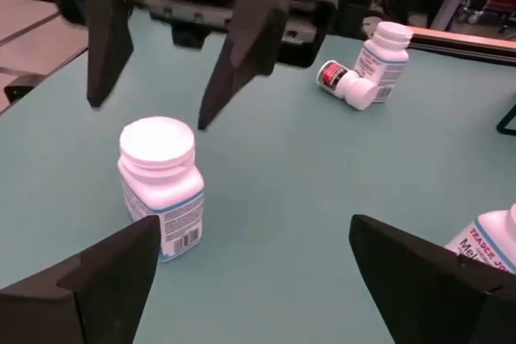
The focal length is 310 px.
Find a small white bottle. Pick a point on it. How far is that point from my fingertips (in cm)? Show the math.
Where the fingertips would meet: pixel (254, 225), depth ≈ 10.9 cm
Small white bottle: pixel (339, 80), depth ≈ 36.3 cm
Ahead = object depth - fingertip depth = 36.3 - 10.9 = 25.4 cm
Right of the fingertips ≈ 12.5 cm
Down from the fingertips ≈ -12.7 cm
Total distance = √(ahead² + right² + down²) = √(25.4² + 12.5² + (-12.7)²) = 31.0 cm
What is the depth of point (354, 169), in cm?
28.9
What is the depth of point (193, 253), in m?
0.210
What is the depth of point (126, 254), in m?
0.078
